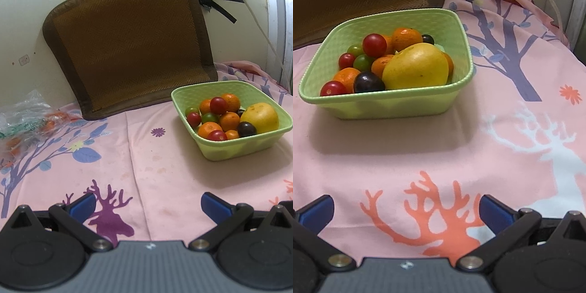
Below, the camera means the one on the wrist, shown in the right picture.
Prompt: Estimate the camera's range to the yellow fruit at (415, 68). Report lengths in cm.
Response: Approx. 18.1 cm

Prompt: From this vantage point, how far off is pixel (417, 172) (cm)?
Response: Approx. 19.1 cm

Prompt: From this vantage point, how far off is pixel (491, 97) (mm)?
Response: Approx. 236 mm

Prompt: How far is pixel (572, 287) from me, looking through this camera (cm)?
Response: Approx. 4.2 cm

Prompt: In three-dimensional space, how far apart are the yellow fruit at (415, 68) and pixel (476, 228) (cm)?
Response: Approx. 14.1 cm

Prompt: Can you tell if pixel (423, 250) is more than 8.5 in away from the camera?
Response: No

